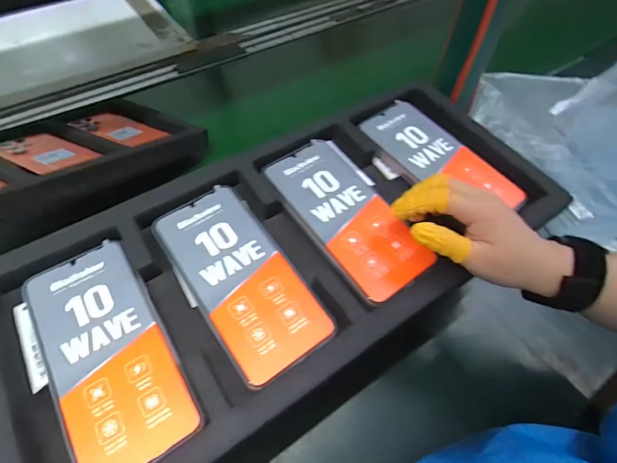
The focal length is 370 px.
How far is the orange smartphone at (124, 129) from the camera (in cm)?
56.6
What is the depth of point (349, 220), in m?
0.330
